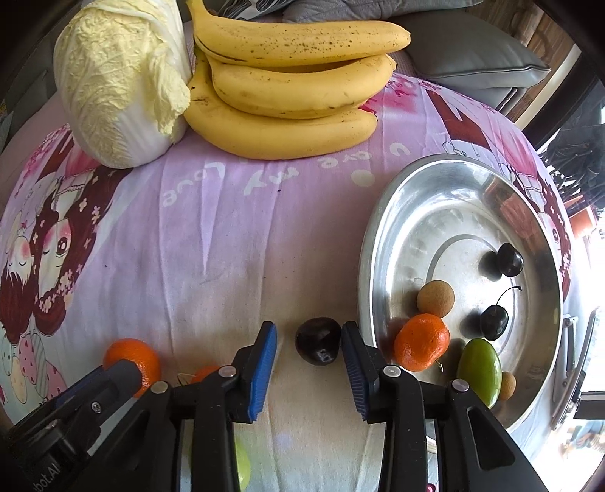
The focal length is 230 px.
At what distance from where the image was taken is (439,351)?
4.35 inches

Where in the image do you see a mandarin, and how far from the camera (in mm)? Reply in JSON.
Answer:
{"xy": [421, 340], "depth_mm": 113}

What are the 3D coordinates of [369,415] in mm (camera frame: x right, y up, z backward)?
(22, -52, -67)

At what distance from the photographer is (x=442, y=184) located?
0.521ft

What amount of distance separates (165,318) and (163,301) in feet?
0.04

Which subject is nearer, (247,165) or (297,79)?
(297,79)

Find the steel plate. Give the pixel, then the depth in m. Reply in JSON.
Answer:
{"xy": [371, 242], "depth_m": 0.123}

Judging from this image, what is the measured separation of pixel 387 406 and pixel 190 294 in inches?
5.17

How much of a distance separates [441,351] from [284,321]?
9.6 centimetres

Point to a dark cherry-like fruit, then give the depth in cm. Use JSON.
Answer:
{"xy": [317, 338], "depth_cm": 11.9}

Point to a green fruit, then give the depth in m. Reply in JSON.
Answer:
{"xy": [480, 370], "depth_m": 0.112}

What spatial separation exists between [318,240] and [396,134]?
0.478 ft

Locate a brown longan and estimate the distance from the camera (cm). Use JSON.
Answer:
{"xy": [434, 299], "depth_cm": 13.1}

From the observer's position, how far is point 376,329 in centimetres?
12.0

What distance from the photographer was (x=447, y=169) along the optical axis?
5.88 inches

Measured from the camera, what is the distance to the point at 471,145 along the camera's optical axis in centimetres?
20.2

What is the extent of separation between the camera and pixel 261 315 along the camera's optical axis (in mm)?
140

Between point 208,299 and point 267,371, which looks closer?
point 267,371

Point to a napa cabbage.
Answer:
[121,82]

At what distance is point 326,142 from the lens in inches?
6.58

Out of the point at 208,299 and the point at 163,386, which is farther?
the point at 208,299

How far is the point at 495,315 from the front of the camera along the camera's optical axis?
0.13m

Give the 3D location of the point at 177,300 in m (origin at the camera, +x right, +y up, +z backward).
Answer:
(-0.087, -0.023, -0.137)
